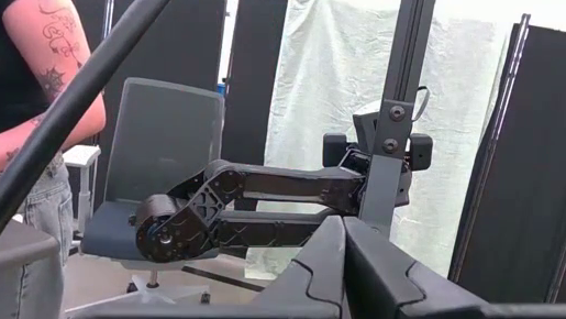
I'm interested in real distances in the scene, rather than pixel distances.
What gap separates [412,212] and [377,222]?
1.971 m

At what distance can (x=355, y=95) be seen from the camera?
2.083 metres

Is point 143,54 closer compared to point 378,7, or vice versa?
point 378,7

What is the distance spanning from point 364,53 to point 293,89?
465 mm

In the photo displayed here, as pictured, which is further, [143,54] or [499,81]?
[143,54]

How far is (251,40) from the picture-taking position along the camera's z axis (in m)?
2.291

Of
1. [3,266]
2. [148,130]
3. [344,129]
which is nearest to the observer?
[3,266]

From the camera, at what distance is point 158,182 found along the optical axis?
177.7 centimetres

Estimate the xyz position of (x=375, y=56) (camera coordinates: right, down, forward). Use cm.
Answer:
(53.5, -59.2, 203.3)

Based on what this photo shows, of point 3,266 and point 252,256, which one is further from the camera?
point 252,256

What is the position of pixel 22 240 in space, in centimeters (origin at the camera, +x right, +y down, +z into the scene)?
(-34.7, 10.8, 49.1)

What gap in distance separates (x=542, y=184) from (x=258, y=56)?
1.832 meters

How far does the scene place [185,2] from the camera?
2408 mm

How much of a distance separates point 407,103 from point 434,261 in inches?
81.80

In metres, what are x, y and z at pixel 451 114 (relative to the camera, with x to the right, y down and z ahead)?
(0.939, -0.248, 1.925)

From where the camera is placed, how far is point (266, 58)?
2.267m

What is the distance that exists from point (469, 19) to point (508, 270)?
56.85 inches

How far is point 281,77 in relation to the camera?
2218 mm

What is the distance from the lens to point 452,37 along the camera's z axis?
6.214 ft

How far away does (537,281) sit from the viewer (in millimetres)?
1937

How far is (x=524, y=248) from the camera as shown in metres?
1.940

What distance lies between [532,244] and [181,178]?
1.981 m

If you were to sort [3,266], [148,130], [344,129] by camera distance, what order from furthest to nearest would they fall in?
[344,129], [148,130], [3,266]
